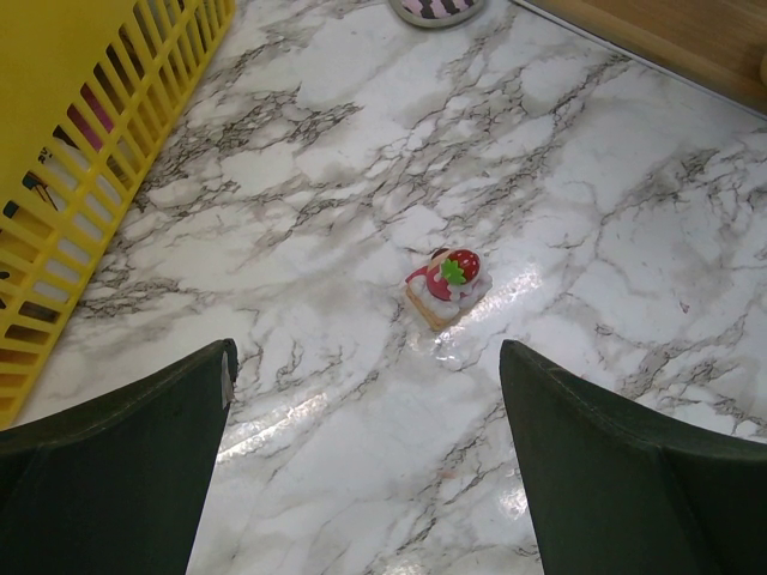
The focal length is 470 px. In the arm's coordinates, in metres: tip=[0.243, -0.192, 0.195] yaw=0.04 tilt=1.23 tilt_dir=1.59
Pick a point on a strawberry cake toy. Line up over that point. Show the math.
Strawberry cake toy: pixel (446, 285)
Spot straight below the gripper: (364, 414)
Gap right in the image ≈ 0.050 m
Gap up in the image ≈ 0.073 m
Image right, in the arm's axes = (cos(yaw), sin(yaw)) = (cos(0.04), sin(0.04)) = (0.999, 0.040)
Image up, in the arm's axes = (-sin(yaw), cos(yaw)) = (-0.040, 0.999)
Move = gap right × image right + gap up × image up = 0.050 × (0.999, 0.040) + 0.073 × (-0.040, 0.999) = (0.047, 0.075) m
Goal = tip + move = (0.243, -0.192) + (0.047, 0.075) = (0.290, -0.117) m
Length of the move = √(0.047² + 0.075²) = 0.089 m
Already lined up (within 0.02 m)? 0.089 ≥ 0.02, so no
